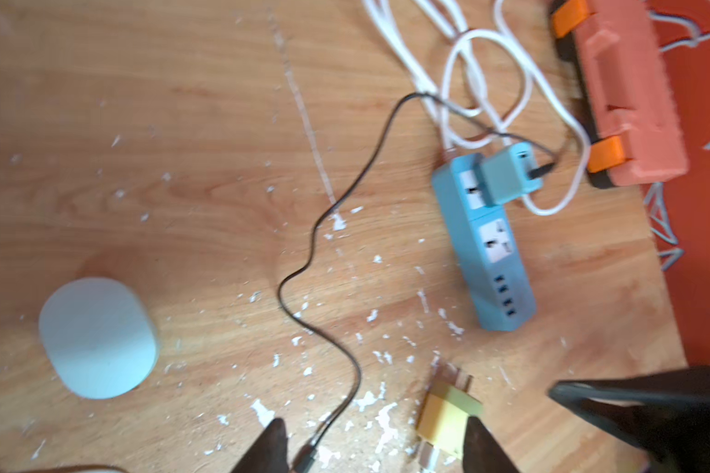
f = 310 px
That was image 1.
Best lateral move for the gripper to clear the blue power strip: left.
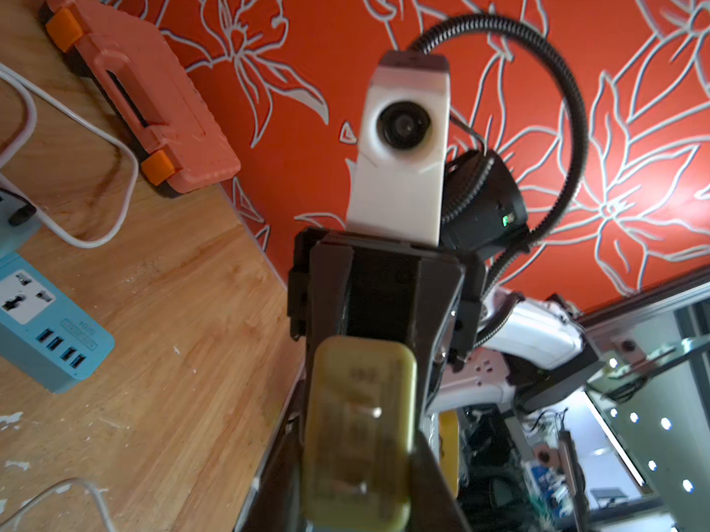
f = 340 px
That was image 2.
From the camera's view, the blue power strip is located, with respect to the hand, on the left.
